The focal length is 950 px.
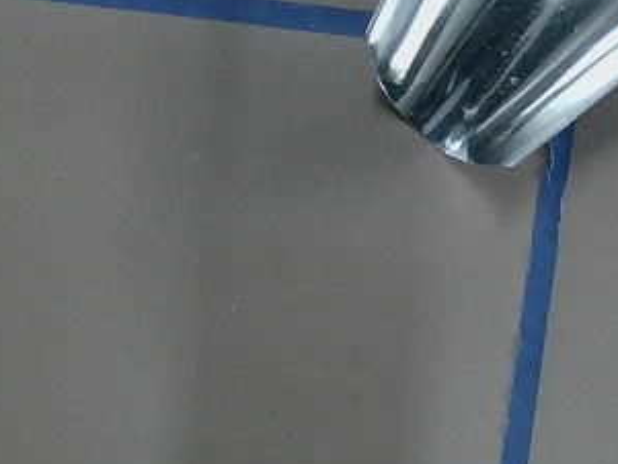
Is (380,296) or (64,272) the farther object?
(64,272)

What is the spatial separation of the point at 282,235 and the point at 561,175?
0.349 ft

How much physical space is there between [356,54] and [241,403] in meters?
0.14

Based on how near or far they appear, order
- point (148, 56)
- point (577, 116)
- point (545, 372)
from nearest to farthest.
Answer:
point (577, 116), point (545, 372), point (148, 56)

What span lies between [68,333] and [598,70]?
0.22 meters

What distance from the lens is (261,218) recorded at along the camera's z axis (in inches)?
14.30

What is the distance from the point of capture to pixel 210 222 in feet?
1.21

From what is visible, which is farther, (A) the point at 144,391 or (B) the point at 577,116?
(A) the point at 144,391

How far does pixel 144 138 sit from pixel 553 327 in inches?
6.67

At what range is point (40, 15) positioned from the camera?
1.248 feet

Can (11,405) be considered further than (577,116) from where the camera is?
Yes

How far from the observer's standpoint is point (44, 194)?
383 mm

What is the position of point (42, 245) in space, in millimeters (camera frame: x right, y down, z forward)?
(-101, 5, 383)

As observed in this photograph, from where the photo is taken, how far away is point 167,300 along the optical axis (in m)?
0.37

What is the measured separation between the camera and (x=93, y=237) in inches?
14.91

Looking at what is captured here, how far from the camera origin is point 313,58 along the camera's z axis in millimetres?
357

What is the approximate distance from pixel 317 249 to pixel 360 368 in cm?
4.7

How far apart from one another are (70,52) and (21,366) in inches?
4.82

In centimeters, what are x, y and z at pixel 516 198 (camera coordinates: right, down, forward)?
(7.6, -1.2, 34.1)

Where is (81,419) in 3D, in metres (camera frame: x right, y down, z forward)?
(-0.086, 0.072, 0.382)

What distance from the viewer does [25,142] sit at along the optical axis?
1.258 feet

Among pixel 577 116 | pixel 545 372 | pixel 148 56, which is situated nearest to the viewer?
pixel 577 116

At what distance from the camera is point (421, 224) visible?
0.35 metres
